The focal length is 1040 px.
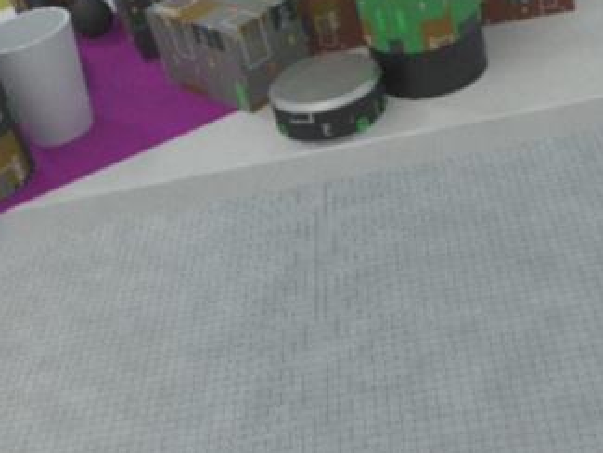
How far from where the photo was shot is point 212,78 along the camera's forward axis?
828mm

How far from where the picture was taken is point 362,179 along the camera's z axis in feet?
7.18

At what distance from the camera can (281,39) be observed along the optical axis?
0.81 m

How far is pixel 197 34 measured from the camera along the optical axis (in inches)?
31.71

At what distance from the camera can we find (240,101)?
813 mm

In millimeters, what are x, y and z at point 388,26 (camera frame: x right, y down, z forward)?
(63, -144, 742)

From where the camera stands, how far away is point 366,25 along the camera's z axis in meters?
0.76

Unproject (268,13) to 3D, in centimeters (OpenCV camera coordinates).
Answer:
(-2.6, -16.4, 78.9)

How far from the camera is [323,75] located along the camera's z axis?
0.76m

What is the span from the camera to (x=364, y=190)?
2.15 meters

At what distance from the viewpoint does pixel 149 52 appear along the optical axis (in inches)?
36.81
